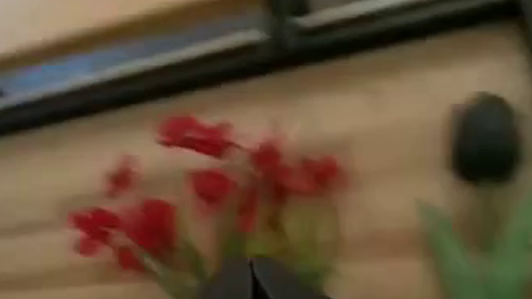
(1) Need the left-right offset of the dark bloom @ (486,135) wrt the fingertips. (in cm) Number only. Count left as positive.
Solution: -13.8
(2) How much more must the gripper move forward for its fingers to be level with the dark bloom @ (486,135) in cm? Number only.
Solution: 17.1
